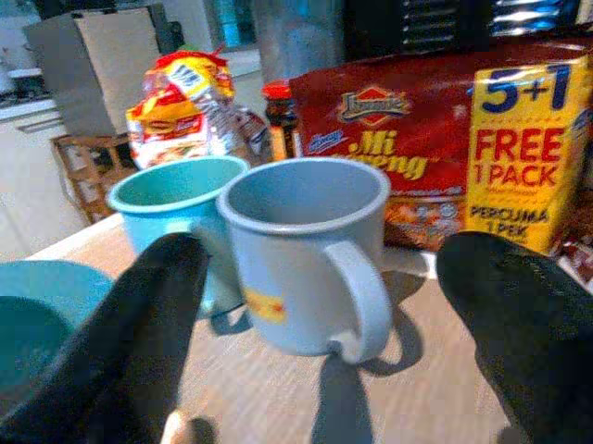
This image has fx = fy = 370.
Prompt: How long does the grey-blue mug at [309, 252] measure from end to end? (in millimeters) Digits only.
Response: 106

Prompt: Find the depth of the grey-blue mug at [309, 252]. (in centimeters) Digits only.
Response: 15.2

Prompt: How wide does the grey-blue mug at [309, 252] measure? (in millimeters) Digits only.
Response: 69

